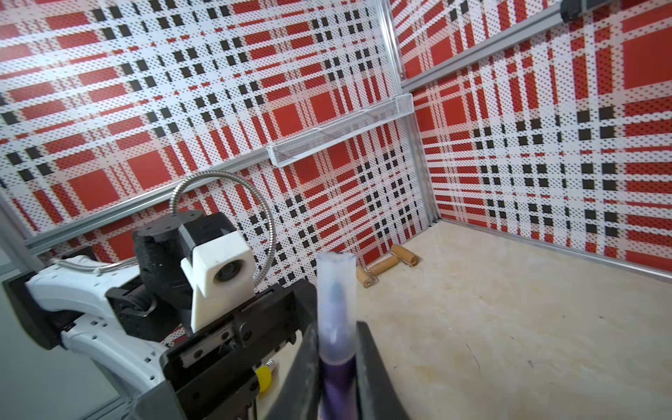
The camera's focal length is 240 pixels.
> Tell me if the pale translucent tubular pen cap would slide into a 0.027 m opening without touching the sides. (yes/no)
Yes
> Estimate the distance between the camera and the pale translucent tubular pen cap. Use m.
0.08
